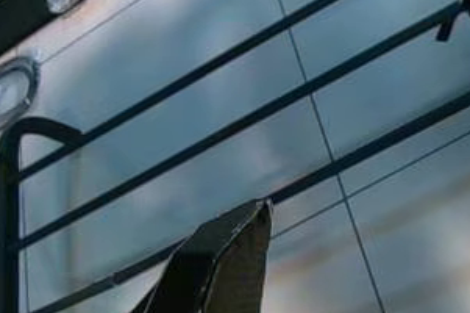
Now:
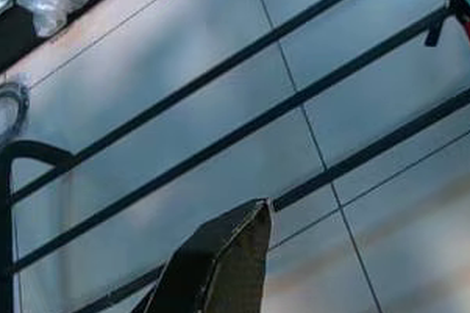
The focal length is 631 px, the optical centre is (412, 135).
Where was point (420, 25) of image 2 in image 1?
[433, 20]
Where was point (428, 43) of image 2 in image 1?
[440, 37]
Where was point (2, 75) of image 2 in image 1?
[14, 49]
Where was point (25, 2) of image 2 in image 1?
out of view
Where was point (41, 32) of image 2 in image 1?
[53, 7]
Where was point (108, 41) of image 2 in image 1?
[120, 20]
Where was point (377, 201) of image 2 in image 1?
[382, 193]
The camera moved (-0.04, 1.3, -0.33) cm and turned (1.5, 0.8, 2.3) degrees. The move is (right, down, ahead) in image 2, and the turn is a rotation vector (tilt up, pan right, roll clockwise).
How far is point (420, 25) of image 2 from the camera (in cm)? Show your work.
Same point in image 1: (433, 20)
Lens distortion: small
Corrected for the turn = (433, 20) rotated by (-1.5, -0.8, -2.3) degrees = (420, 36)
Disparity in y = 36 - 25 = 11 px
Pixels from centre = 36 - 135 = -99 px
Depth = (focal length * move down - pixels from centre * move ahead) / disparity = (631 * 1.3 - (-99) * (-0.33)) / 11 = (820.3 - 32.67) / 11 = 787.63 / 11 = 71.6 cm
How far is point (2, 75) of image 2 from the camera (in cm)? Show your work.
Same point in image 1: (14, 49)
Lens distortion: too large to triangulate
Depth: about 116.0 cm
